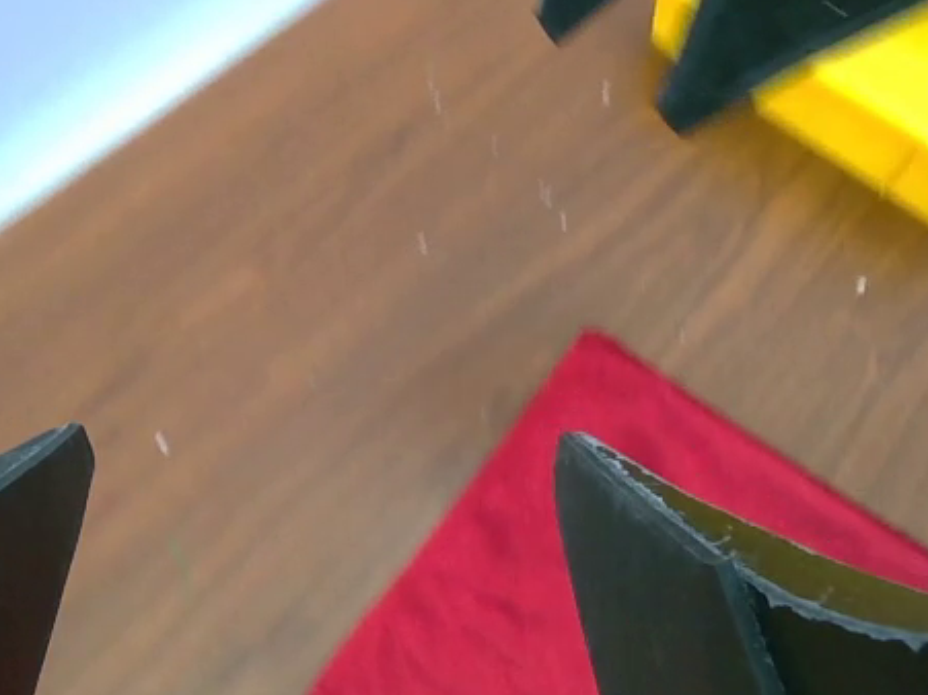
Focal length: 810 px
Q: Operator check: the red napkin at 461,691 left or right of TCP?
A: Right
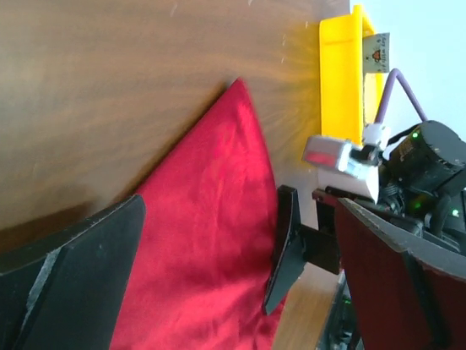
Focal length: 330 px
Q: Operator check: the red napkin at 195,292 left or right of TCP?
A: Left
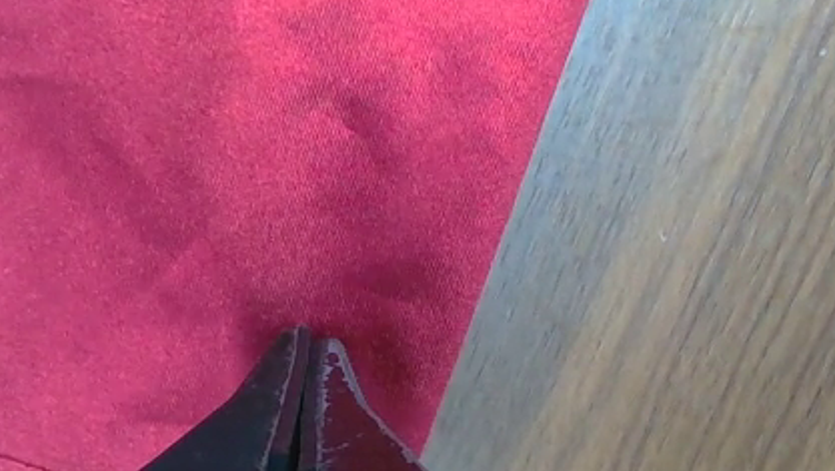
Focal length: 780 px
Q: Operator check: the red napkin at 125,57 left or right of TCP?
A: Left
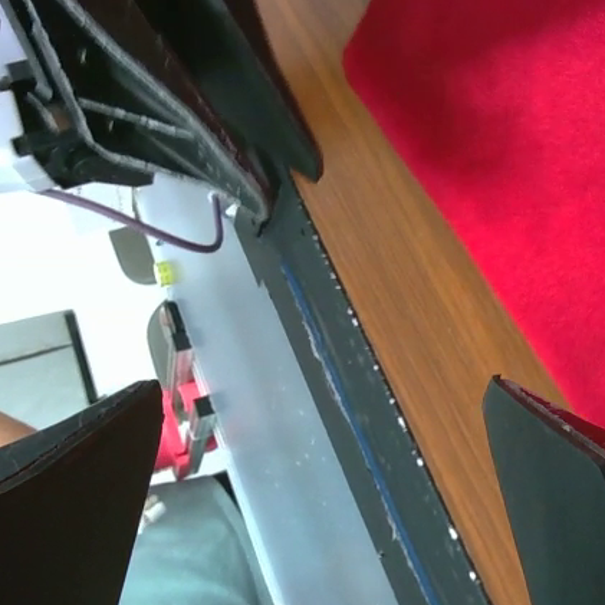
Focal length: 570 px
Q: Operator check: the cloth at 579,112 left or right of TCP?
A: Right
